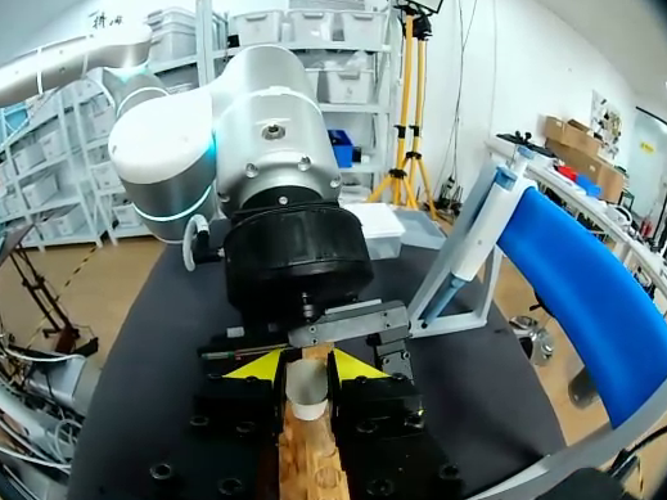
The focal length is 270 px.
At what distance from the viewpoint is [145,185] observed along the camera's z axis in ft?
0.62

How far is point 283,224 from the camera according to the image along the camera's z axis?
0.10 metres

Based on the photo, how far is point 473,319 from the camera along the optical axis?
0.40 meters

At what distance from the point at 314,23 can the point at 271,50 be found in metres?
1.55

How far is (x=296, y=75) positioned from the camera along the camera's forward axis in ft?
0.69

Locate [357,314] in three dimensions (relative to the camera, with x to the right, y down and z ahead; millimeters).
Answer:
(15, 37, 156)

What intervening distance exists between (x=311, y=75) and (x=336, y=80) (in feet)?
0.50

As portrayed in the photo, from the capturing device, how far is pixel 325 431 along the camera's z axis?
0.20 meters

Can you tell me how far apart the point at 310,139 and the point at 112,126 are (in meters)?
2.17

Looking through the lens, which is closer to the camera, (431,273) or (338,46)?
(431,273)

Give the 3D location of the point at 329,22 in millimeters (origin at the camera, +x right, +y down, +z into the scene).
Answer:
(17, -1408, 1242)

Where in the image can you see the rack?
(311, 492)

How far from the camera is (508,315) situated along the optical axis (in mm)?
1419

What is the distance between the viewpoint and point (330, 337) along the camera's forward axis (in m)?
0.15

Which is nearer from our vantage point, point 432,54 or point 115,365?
point 115,365

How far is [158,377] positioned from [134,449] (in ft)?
0.40

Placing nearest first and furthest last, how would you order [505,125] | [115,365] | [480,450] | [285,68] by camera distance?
[285,68] → [480,450] → [115,365] → [505,125]

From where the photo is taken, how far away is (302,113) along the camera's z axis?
0.613 feet

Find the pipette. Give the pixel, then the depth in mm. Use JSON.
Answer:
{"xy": [476, 230], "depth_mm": 233}

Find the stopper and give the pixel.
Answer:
(309, 404)
